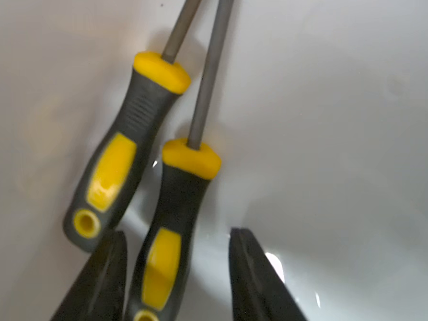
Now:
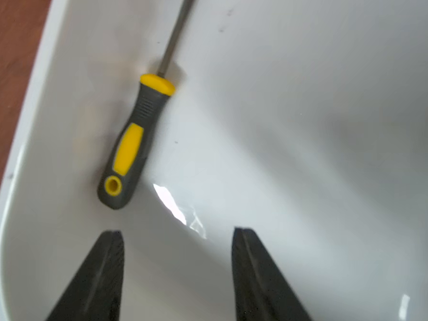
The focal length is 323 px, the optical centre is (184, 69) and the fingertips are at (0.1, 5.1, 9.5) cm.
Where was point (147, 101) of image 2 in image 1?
[144, 101]
